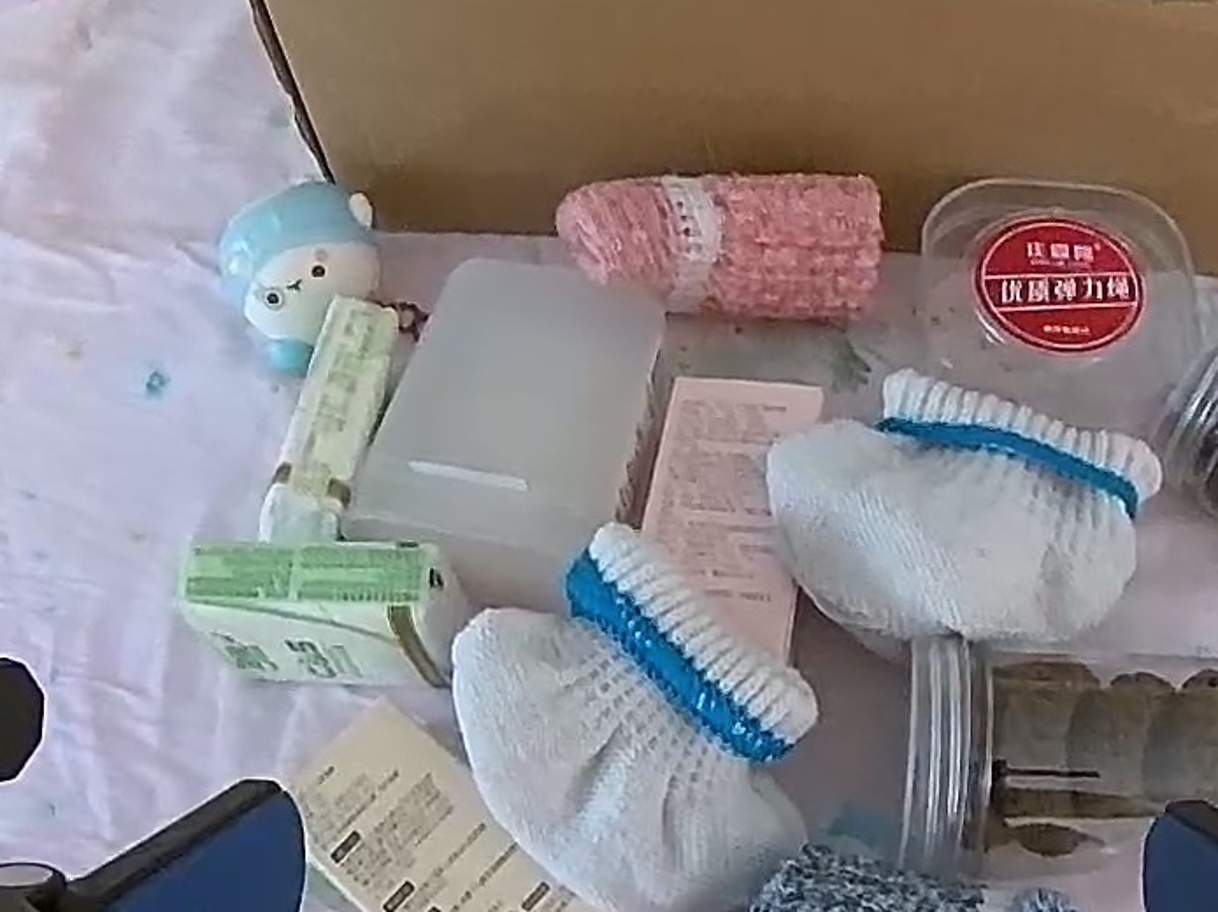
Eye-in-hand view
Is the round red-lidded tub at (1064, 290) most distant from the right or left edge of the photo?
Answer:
left
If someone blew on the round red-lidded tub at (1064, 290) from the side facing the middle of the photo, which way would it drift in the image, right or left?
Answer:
right
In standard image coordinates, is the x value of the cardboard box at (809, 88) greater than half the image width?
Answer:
yes
